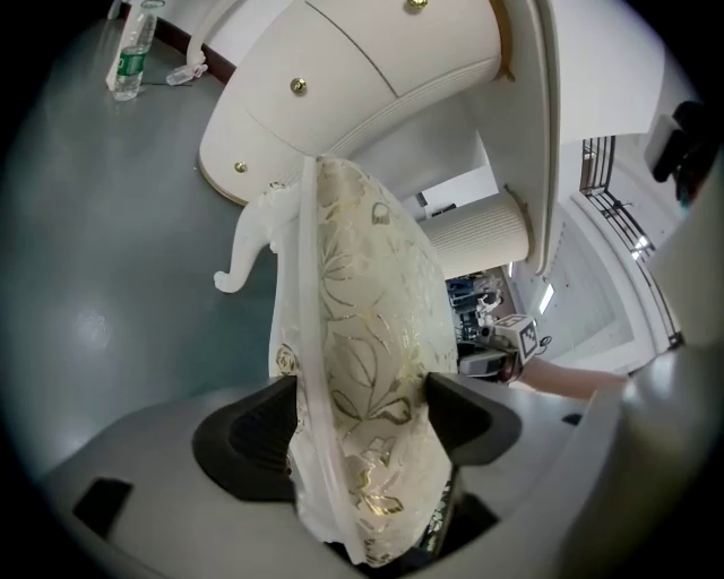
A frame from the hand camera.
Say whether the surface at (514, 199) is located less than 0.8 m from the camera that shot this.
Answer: yes
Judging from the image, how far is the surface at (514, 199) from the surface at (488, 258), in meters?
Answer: about 0.256 m
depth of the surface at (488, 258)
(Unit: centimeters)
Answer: about 61.9 cm
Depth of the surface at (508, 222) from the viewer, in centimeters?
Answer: about 49.7 cm
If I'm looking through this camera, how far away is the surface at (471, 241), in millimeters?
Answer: about 601 mm
